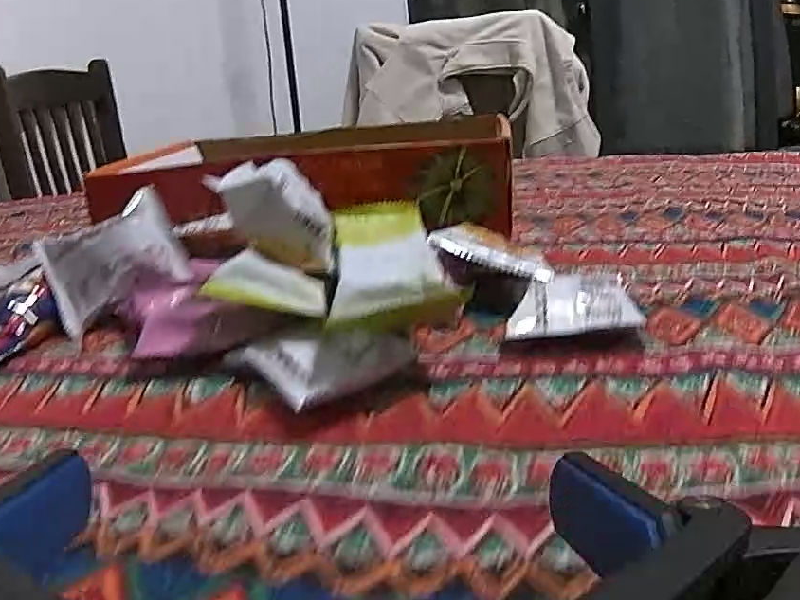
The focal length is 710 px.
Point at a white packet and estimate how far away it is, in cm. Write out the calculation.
Location: (276, 208)
Edges: (244, 163), (319, 272)
Apparent span = √((319 − 244)² + (272 − 163)²) = 132 px
Actual span ≈ 6.3 cm
Depth = focal length × actual span / apparent span = 710 × 6.3 / 132 = 33.9 cm
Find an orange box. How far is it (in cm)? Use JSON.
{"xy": [445, 165], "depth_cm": 46.6}
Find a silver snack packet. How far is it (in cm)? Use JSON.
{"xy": [566, 306], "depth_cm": 30.0}
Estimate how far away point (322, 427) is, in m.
0.250
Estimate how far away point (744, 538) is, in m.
0.075
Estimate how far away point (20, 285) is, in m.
0.375
